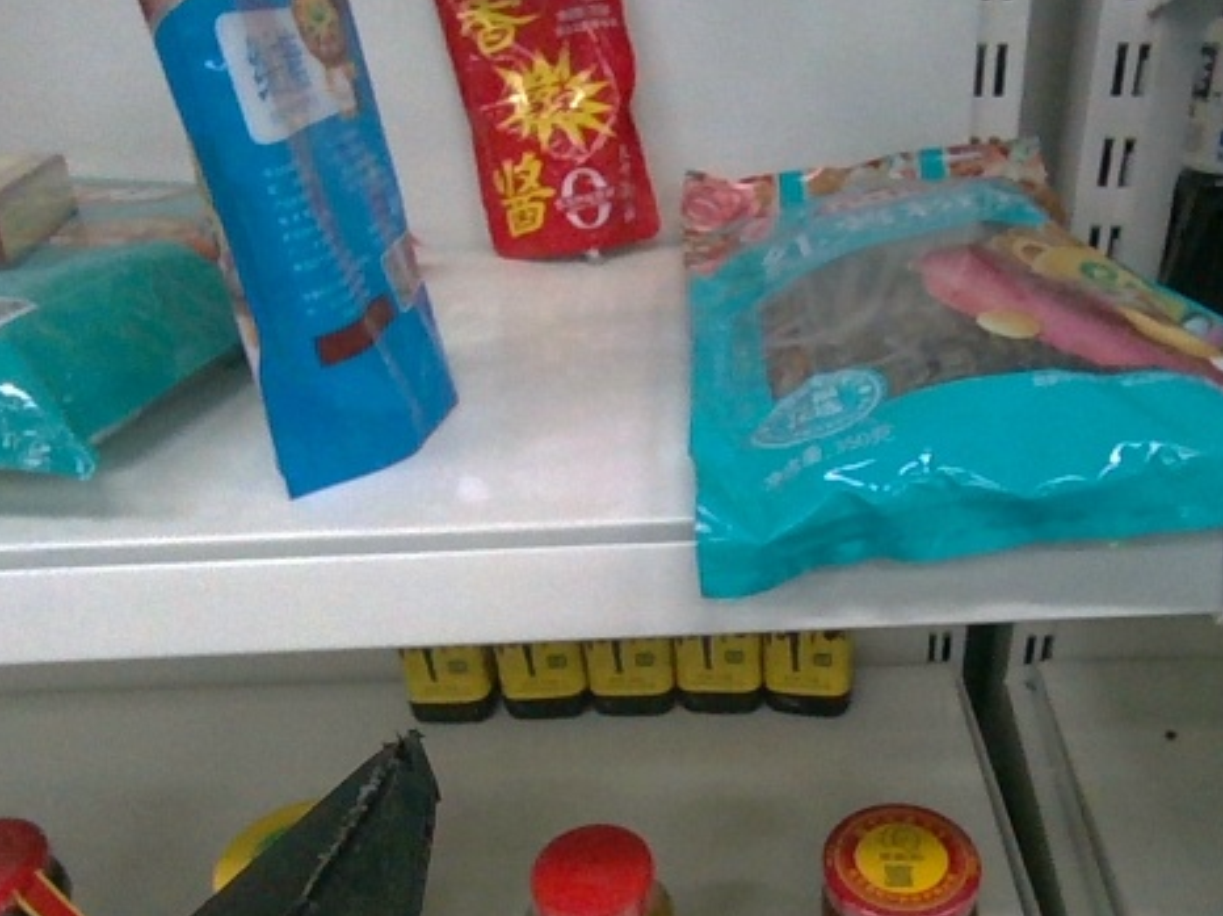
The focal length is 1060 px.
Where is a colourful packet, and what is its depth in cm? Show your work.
Pixel: (534, 17)
Opposite edges: (461, 93), (630, 53)
Size in the image = sqrt((630 - 461)**2 + (93 - 53)**2) = 174 px
Real size ~ 9.2 cm
Depth = focal length * real size / size in the image = 1060 * 9.2 / 174 = 56.0 cm
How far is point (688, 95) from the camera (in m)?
0.577
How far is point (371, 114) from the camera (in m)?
0.371
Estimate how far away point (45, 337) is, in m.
0.320
